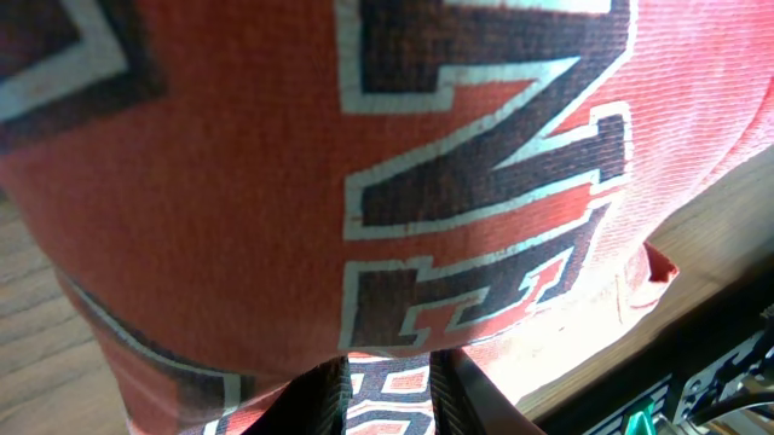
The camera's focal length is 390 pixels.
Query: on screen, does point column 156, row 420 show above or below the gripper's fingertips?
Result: below
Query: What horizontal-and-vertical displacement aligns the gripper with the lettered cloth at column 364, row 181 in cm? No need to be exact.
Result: 0 left / 5 up
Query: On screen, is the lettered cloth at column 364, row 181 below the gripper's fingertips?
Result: no
